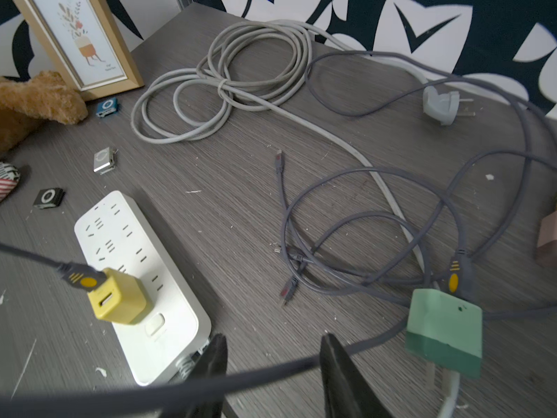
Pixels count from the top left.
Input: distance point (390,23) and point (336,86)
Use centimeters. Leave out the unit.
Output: 11.1
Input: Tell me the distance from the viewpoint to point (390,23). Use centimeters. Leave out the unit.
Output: 34.9
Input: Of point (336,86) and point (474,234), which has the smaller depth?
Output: point (474,234)
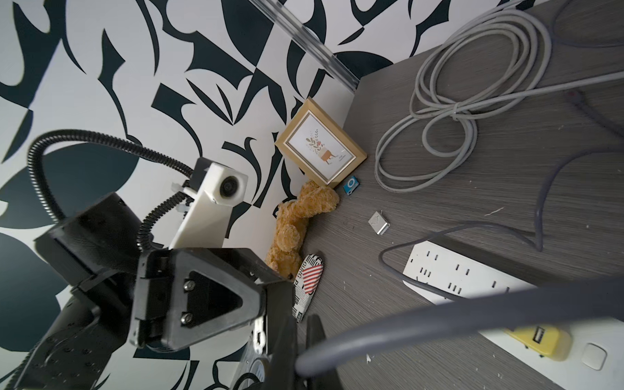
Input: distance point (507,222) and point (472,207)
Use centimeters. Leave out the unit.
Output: 4.6
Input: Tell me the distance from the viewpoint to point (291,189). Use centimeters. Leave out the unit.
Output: 72.3
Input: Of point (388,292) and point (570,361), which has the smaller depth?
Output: point (570,361)
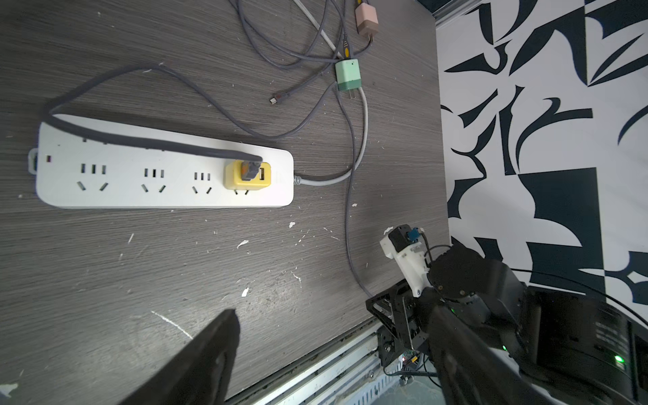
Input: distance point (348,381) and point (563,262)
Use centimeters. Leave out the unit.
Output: 56.5
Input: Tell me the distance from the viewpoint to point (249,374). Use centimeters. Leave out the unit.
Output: 29.9
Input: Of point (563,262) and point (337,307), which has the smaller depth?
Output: point (337,307)
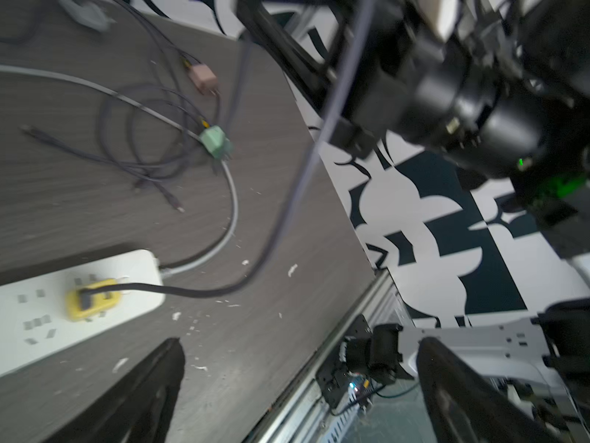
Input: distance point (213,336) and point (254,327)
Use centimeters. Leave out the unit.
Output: 7.3
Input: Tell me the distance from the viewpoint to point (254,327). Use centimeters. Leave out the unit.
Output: 42.2
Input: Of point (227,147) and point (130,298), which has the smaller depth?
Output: point (130,298)
